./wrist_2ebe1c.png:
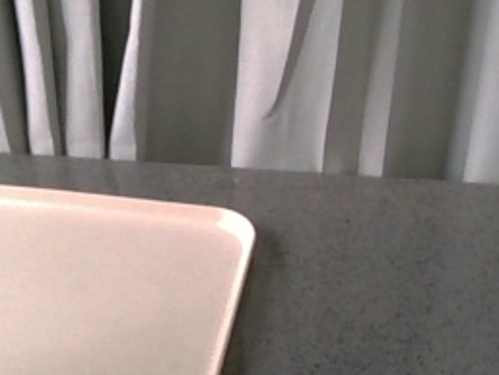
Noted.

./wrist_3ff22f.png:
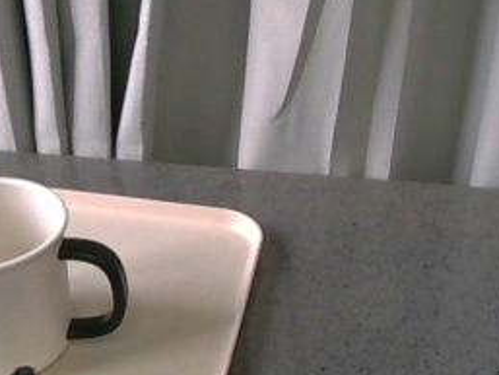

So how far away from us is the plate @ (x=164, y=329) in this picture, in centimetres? 46.9 centimetres
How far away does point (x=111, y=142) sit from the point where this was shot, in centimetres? 66.6 centimetres
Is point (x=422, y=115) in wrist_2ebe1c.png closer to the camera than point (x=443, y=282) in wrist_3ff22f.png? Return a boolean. false
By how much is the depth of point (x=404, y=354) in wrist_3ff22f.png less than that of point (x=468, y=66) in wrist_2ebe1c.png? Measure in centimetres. 14.2 centimetres
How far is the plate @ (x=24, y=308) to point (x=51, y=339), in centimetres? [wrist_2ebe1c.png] 3.9 centimetres
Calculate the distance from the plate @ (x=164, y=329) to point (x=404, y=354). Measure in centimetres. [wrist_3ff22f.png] 14.5 centimetres
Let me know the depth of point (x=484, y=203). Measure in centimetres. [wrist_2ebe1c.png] 61.3 centimetres
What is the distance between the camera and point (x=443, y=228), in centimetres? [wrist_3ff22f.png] 58.2 centimetres
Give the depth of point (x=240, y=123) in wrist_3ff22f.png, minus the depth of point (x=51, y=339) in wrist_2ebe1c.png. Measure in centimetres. 18.8 centimetres
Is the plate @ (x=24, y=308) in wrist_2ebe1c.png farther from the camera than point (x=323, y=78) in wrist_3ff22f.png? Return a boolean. false
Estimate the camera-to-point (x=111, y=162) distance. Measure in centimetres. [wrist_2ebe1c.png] 66.4 centimetres
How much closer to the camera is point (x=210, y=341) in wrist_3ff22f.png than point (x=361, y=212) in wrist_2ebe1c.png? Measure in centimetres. 13.5 centimetres
